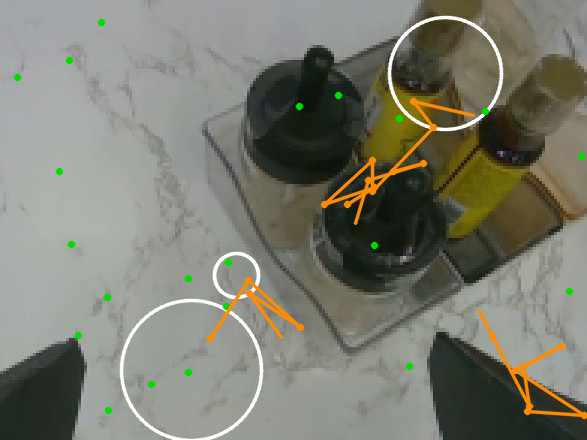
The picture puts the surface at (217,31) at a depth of 48 centimeters.
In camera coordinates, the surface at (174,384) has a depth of 36 centimeters.
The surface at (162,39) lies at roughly 46 centimeters from the camera.
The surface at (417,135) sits 38 centimeters from the camera.
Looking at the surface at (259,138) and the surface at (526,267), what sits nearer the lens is the surface at (259,138).
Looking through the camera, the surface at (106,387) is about 35 centimeters away.
